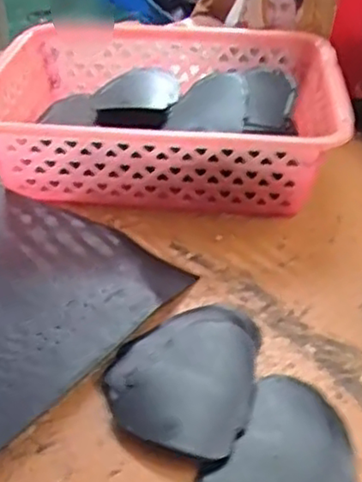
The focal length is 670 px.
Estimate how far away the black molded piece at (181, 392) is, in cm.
56.6
